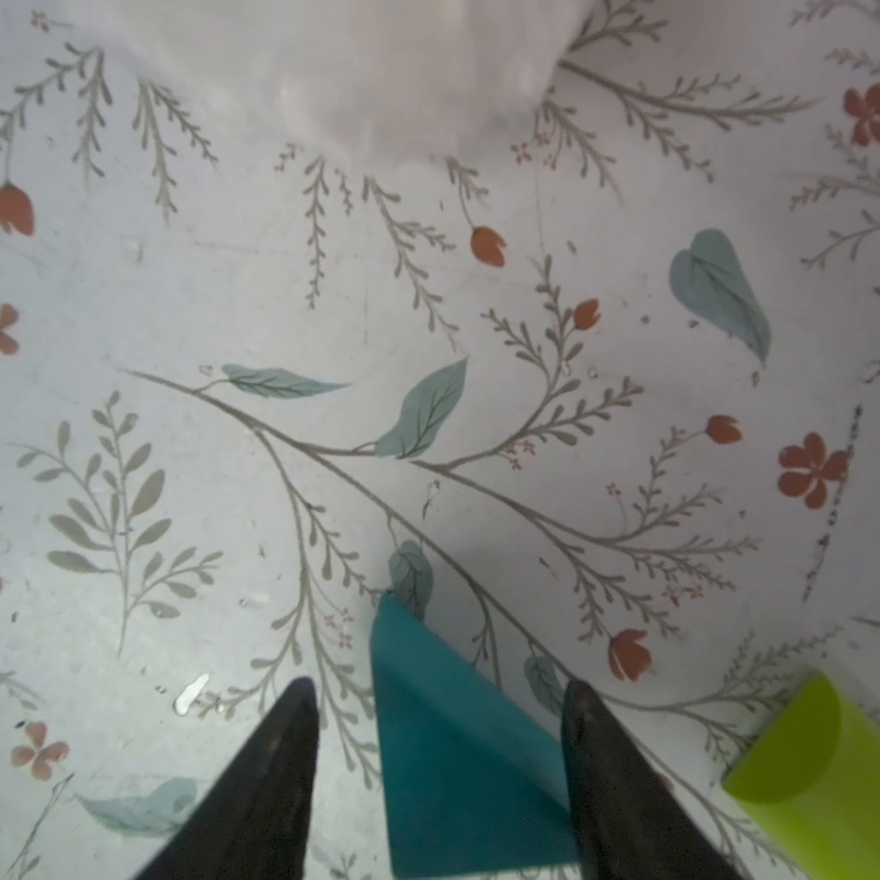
how much sideways and how much vertical for the gripper to target the teal triangle near (x=449, y=762)
0.1 cm right / 0.4 cm down
Align with the lime-green cylinder near (x=840, y=786): left or right?
[a] right
[b] left
a
how far up or down should you move the gripper, in its own frame, to line up on the lime-green cylinder near (x=840, y=786)?
[a] 2.1 cm down
[b] 2.1 cm up
a
